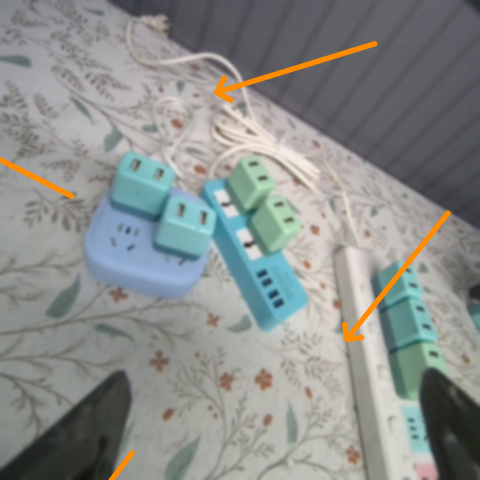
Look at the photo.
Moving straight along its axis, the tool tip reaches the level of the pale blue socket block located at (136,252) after 14.4cm.
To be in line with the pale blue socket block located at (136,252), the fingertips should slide 11.1cm to the left.
